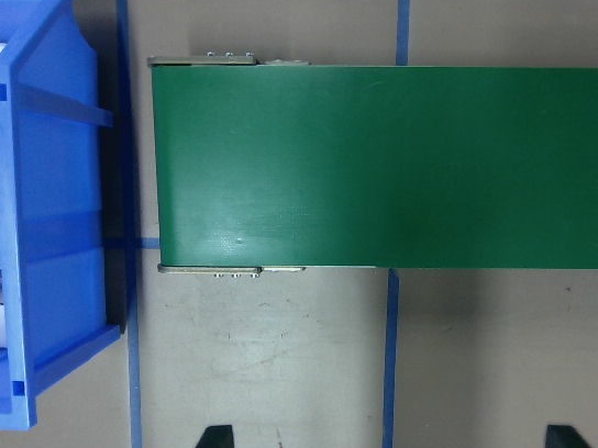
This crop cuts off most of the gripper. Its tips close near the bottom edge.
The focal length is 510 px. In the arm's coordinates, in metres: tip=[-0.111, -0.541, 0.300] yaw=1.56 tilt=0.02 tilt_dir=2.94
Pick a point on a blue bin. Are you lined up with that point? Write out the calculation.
Blue bin: at (52, 311)
Where the gripper would land: (369, 285)
Gap right in the image ≈ -0.237 m
Gap up in the image ≈ 0.000 m
Image right, in the arm's axes = (cos(yaw), sin(yaw)) = (cos(1.56), sin(1.56)) = (0.011, 1.000)
Image up, in the arm's axes = (-sin(yaw), cos(yaw)) = (-1.000, 0.011)
Move = gap right × image right + gap up × image up = -0.237 × (0.011, 1.000) + 0.000 × (-1.000, 0.011) = (-0.003, -0.237) m
New position = tip + move = (-0.111, -0.541) + (-0.003, -0.237) = (-0.114, -0.778) m
Distance to move = √((-0.003)² + (-0.237)²) = 0.237 m
Lined up (within 0.02 m)? 0.237 ≥ 0.02, so no
